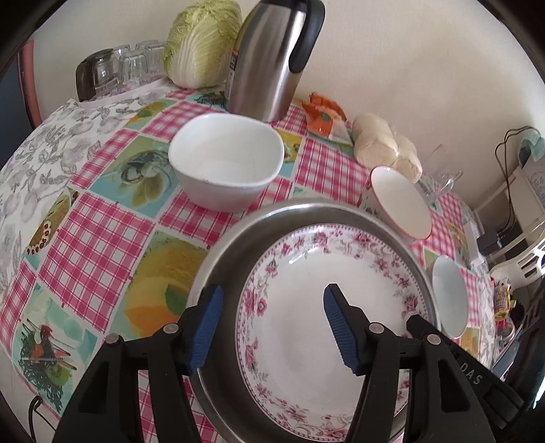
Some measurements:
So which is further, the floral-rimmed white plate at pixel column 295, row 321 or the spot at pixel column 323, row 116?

spot at pixel column 323, row 116

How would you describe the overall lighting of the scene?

Bright and fairly even

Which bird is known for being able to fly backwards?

The hummingbird

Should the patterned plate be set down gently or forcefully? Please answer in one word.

Gently

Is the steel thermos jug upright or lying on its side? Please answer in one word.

Upright

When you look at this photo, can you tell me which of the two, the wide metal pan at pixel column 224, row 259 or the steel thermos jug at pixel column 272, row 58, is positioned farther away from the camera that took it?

steel thermos jug

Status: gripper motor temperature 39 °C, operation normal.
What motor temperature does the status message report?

39 °C

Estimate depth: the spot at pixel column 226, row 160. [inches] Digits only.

9.8

